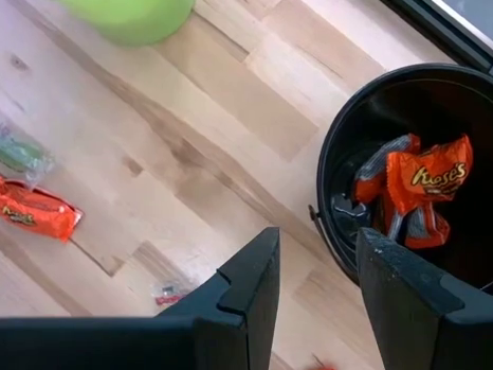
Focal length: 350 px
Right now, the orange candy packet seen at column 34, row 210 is 11 inches from the gripper tips.
